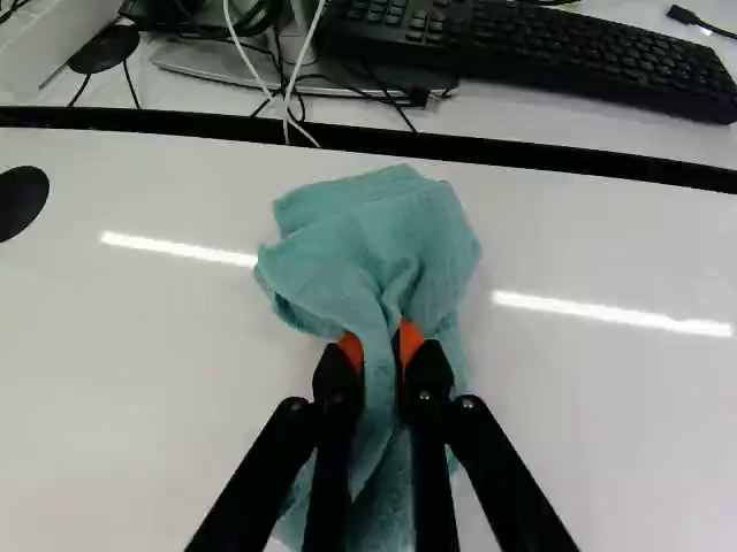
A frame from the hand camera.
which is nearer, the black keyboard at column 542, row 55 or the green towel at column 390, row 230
the green towel
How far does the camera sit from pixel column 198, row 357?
20.9 cm
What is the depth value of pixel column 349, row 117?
27.8 cm
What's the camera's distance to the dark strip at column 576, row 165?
27.2 cm
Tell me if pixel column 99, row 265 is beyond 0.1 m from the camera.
yes
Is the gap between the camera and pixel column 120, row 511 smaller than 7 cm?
no
